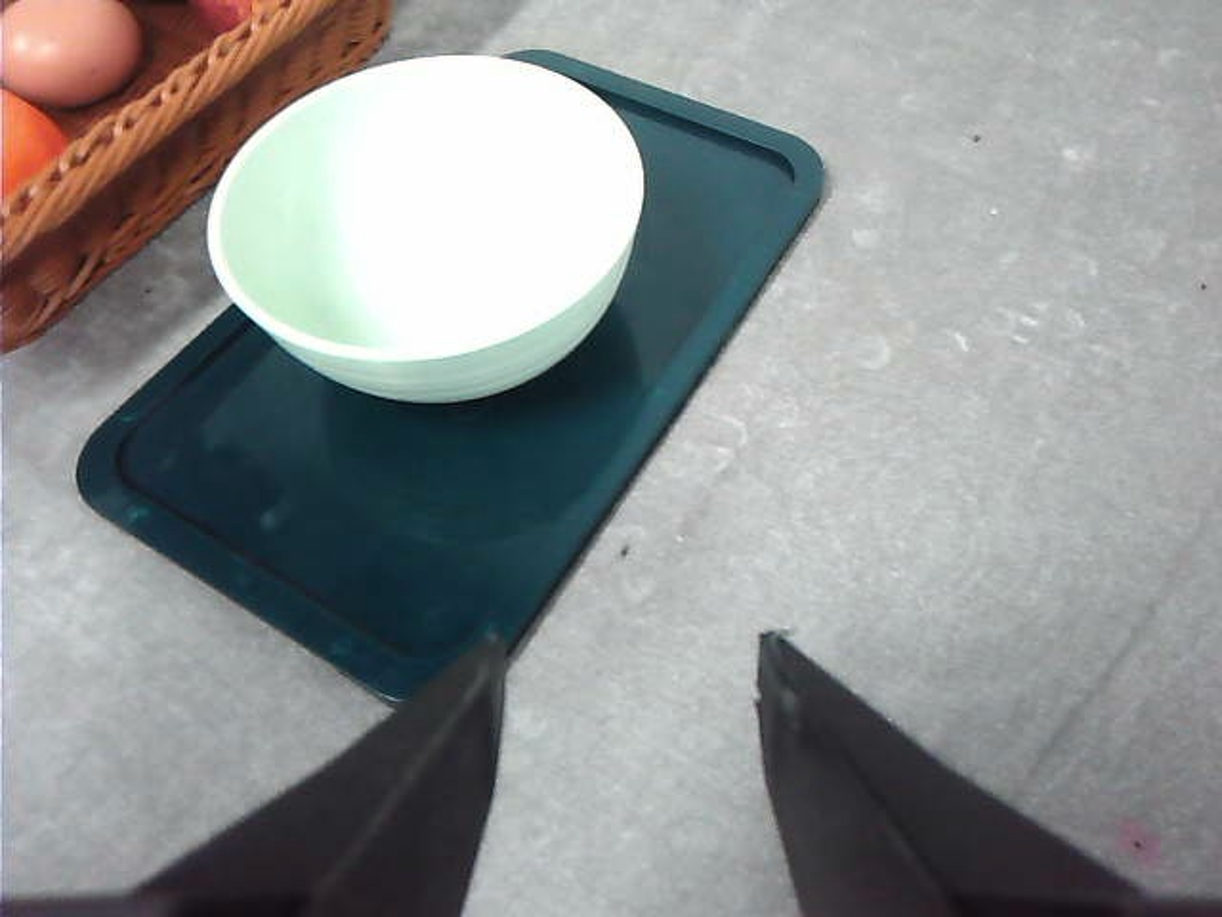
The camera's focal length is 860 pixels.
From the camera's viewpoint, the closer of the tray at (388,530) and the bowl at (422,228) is the tray.
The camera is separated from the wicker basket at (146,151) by 29.5 centimetres.
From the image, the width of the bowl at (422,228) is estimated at 12.5 centimetres.
